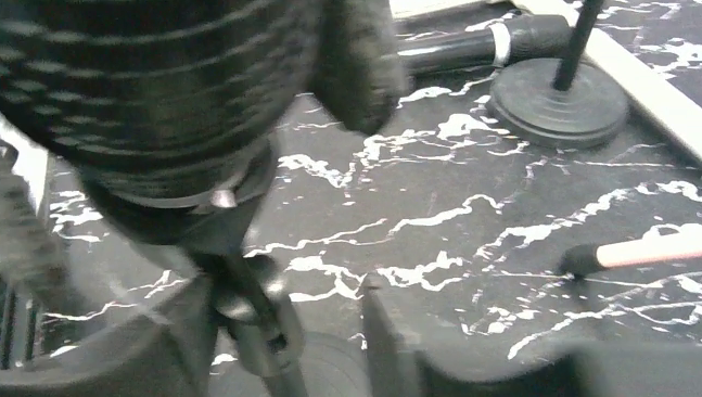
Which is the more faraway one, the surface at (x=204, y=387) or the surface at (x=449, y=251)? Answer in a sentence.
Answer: Comparing the surface at (x=204, y=387) with the surface at (x=449, y=251), the object at greater depth is the surface at (x=449, y=251).
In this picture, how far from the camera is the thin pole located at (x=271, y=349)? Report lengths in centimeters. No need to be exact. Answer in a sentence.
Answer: The image puts the thin pole located at (x=271, y=349) at a depth of 13 cm.
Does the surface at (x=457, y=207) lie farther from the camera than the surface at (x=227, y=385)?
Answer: yes
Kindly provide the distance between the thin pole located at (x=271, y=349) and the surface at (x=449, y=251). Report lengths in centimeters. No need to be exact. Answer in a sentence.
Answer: The actual distance between the thin pole located at (x=271, y=349) and the surface at (x=449, y=251) is close to 22 cm.
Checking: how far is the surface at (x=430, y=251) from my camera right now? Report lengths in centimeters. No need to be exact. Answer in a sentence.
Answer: The scene depth at the surface at (x=430, y=251) is 34 cm.
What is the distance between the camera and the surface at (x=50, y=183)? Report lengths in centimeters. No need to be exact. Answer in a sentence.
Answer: The scene depth at the surface at (x=50, y=183) is 39 cm.
